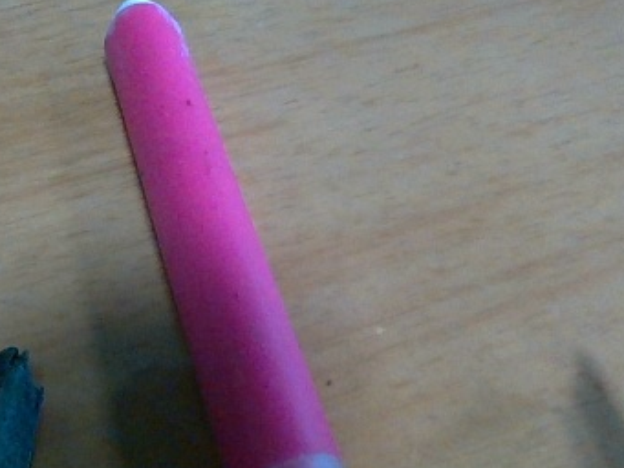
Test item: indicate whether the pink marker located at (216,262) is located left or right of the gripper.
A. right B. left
B. left

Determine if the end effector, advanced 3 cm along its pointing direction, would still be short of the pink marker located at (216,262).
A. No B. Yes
A. No

